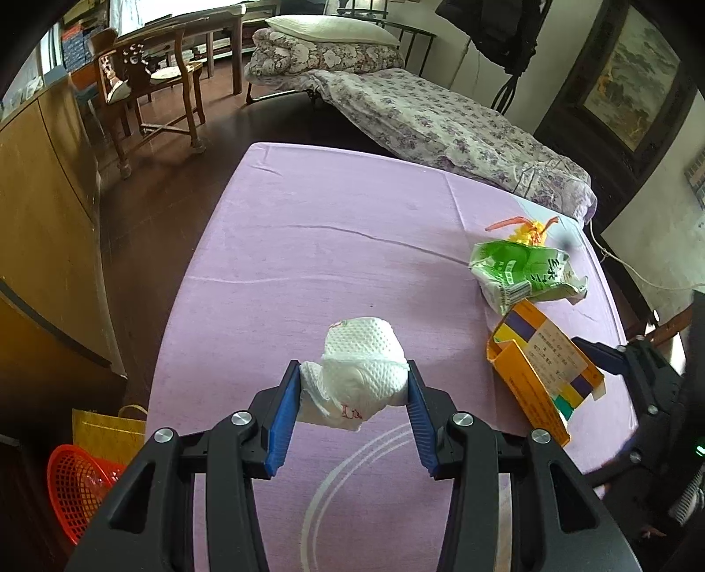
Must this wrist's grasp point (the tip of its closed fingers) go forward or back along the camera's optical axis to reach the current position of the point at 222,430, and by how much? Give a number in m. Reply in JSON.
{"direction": "back", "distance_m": 0.063}

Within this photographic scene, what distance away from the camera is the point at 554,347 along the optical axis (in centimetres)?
15.2

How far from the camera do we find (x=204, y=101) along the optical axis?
1307mm

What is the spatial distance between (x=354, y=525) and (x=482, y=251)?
0.205 meters

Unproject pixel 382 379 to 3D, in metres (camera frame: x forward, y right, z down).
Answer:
(0.104, 0.011, 0.031)

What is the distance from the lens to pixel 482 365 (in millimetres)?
172

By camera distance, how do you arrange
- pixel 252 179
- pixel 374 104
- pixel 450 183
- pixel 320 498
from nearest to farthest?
pixel 320 498
pixel 252 179
pixel 450 183
pixel 374 104

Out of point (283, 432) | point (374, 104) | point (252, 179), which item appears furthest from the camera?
point (374, 104)

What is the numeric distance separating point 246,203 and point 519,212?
30.8 cm

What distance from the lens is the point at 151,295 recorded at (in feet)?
2.178

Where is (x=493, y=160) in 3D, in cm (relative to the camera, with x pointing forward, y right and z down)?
(62.3, 39.7, -39.8)

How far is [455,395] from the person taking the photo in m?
0.160

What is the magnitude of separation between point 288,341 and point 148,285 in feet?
2.616

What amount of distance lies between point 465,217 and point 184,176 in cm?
116.4

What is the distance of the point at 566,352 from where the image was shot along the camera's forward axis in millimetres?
147

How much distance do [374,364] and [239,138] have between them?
1403 millimetres

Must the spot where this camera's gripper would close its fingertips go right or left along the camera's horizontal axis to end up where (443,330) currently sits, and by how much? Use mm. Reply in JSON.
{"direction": "right", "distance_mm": 63}

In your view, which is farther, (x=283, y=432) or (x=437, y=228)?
(x=437, y=228)

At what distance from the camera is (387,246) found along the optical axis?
0.209m

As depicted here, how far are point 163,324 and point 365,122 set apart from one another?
92.0cm

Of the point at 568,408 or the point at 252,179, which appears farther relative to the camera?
the point at 252,179

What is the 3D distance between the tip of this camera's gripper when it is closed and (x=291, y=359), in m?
0.045

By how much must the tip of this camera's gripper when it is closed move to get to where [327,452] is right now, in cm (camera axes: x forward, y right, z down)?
(0.2, -1.4, 5.0)

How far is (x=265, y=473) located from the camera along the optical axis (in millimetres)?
62

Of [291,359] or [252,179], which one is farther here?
[252,179]

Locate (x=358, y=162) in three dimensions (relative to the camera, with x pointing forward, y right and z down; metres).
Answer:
(0.262, 0.005, -0.147)

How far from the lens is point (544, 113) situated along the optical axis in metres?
0.901
